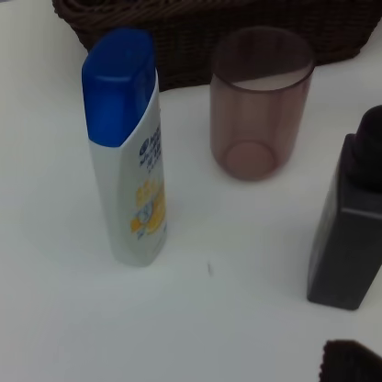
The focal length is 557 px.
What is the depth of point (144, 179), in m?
0.349
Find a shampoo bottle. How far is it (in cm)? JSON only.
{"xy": [128, 146], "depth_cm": 31.9}
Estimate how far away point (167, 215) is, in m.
0.448
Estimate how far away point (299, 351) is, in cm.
37.6
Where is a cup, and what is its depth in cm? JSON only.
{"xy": [259, 101], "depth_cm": 37.6}
